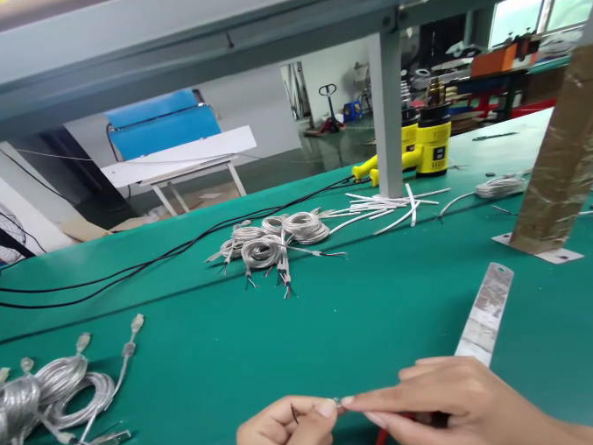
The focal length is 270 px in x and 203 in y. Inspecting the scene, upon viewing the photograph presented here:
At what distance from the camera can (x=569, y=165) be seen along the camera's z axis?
0.369 meters

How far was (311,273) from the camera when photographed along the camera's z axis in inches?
18.98

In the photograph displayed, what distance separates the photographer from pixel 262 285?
478mm

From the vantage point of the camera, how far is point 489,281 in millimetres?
319

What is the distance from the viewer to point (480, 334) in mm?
248

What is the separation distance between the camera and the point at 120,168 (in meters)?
2.369

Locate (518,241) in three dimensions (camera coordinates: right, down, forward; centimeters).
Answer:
(33.0, 4.3, 45.8)

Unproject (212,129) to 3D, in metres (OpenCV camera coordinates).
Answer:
(-0.722, -1.005, 2.390)

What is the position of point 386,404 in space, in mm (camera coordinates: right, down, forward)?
(59, 156, 163)

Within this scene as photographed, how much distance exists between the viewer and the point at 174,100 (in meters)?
2.189

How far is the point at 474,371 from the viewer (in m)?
0.169

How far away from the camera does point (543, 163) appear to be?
0.389 metres

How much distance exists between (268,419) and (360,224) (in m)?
0.533
